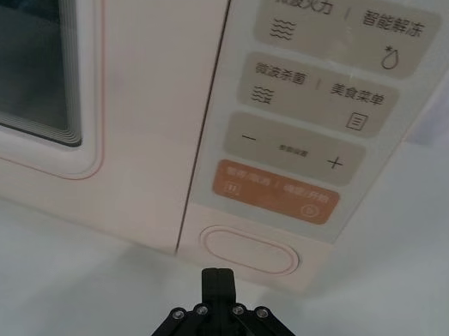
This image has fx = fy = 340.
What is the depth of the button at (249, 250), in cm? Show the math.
Actual span: about 5.7 cm
Endpoints: (200, 235), (297, 266)
Apparent span = sqrt((297 - 200)^2 + (266 - 235)^2) = 102 px
Distance = focal length * actual span / apparent span = 340 * 5.7 / 102 = 19.0 cm
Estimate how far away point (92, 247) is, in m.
0.22
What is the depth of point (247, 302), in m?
0.21
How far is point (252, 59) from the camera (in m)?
0.13
